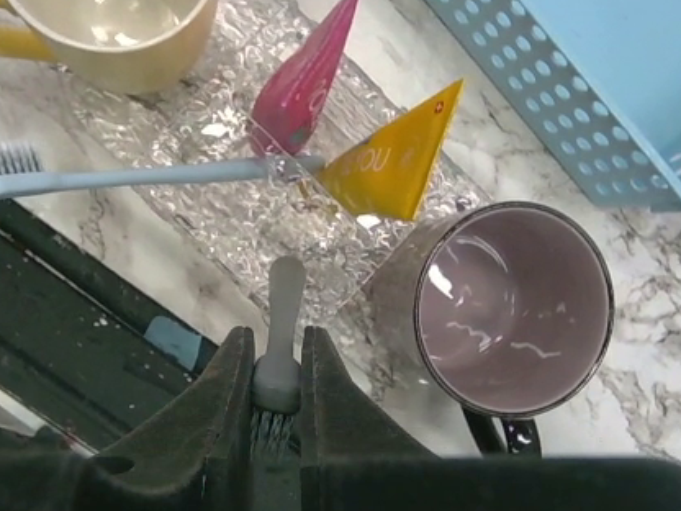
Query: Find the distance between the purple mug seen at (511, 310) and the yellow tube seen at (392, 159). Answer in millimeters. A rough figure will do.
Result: 157 millimeters
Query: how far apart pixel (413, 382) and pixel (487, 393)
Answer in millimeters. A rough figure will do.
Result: ~76 millimeters
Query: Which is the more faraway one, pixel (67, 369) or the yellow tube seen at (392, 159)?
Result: Pixel (67, 369) lies farther out.
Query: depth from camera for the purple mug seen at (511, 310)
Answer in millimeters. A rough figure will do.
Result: 348 millimeters.
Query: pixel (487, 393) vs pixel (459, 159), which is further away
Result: Pixel (459, 159) sits farther back.
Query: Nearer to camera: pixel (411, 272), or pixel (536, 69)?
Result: Pixel (411, 272) is closer.
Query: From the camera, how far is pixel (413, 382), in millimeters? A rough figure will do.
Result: It's 353 millimeters away.
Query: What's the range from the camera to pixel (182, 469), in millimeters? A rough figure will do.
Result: Around 72 millimeters.
